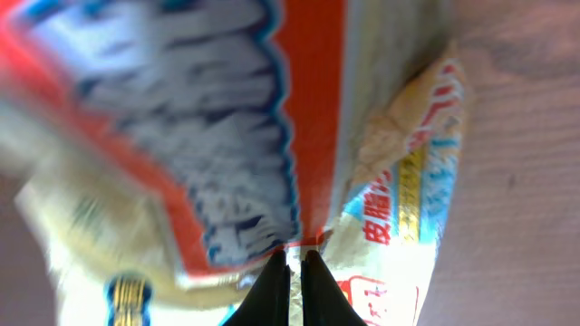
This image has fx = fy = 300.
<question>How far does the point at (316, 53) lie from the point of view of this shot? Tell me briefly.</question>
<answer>The depth of the point at (316, 53) is 8.6 cm.</answer>
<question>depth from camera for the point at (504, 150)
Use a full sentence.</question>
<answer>The point at (504, 150) appears at a camera distance of 9.8 cm.</answer>
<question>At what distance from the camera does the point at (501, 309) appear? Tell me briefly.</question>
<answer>The point at (501, 309) is at a depth of 12.9 cm.</answer>
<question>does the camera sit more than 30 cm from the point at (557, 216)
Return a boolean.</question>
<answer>False</answer>
